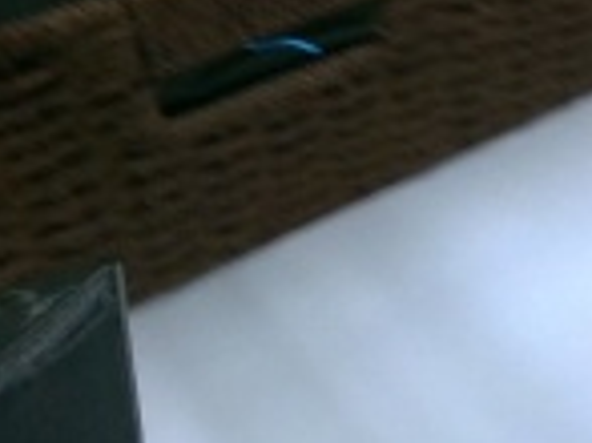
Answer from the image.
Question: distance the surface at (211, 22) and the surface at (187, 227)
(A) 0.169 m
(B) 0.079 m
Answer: B

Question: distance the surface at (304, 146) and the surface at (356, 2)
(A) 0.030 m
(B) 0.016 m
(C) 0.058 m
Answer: C

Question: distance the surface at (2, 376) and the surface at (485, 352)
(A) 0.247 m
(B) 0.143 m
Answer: A

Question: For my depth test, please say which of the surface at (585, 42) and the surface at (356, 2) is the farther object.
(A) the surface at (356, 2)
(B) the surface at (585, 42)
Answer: B

